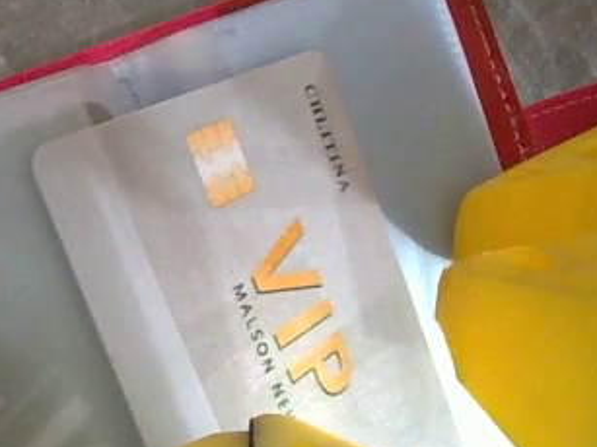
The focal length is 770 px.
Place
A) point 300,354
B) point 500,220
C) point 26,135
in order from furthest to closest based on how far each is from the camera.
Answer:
point 500,220
point 300,354
point 26,135

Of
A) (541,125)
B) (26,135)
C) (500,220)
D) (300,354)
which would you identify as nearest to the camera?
(26,135)

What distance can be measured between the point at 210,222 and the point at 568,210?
0.209 ft

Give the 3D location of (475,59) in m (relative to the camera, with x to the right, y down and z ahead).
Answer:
(0.034, -0.032, 0.149)

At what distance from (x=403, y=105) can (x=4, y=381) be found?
0.079 m

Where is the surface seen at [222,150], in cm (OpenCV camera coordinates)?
(-1.1, -1.0, 10.7)

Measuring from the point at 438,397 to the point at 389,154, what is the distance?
0.041m

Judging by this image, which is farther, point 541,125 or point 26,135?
point 541,125

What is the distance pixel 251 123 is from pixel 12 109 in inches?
1.35

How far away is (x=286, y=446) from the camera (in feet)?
0.276

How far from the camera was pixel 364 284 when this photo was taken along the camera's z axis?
123mm

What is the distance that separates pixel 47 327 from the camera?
9.2 cm

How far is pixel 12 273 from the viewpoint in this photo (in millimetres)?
90

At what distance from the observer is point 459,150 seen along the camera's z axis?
0.467 ft

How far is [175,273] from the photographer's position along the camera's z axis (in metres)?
0.100

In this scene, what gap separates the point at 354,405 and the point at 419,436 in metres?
0.016

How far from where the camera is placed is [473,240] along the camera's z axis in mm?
137

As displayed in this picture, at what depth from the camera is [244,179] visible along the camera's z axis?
0.109 meters

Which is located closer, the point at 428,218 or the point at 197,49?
the point at 197,49

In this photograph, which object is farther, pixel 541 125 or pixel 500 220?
pixel 541 125

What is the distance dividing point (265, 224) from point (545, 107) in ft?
0.284

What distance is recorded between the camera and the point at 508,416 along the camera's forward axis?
0.346 ft

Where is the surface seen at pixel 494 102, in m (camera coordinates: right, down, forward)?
(0.039, -0.024, 0.152)
